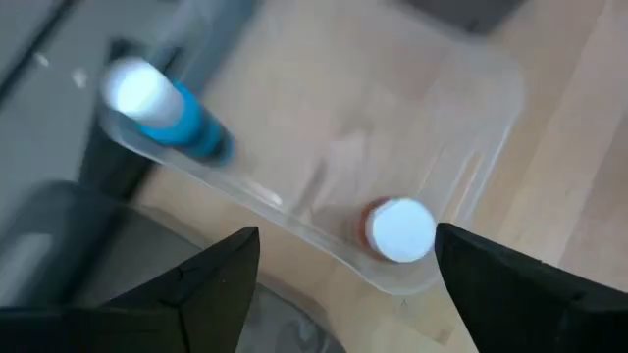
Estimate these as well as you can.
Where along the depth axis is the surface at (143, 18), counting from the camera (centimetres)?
27.0 centimetres, roughly.
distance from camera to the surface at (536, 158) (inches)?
Depth: 9.4 inches.
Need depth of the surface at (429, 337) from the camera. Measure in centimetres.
It's about 22.2 centimetres away.
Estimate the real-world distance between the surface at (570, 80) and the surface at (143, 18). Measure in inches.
Straight line: 14.0 inches.
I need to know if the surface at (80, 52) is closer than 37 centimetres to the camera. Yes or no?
yes
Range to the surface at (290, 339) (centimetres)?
Around 22.4 centimetres.
